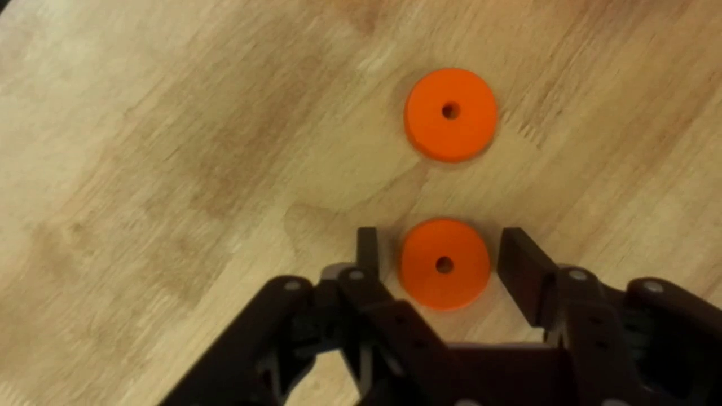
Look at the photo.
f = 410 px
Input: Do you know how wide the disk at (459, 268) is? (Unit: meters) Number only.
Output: 0.036
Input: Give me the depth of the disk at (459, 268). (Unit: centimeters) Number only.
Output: 16.1
